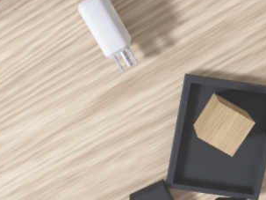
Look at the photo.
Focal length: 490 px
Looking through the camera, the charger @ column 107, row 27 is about 363 mm away.
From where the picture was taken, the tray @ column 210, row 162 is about 423 mm away.
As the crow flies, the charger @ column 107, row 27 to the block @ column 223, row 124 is 117 mm.
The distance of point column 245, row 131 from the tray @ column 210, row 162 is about 55 mm.
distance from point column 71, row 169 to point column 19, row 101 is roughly 76 mm
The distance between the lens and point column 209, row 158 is 422 mm.
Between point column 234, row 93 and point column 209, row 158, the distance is 61 mm.
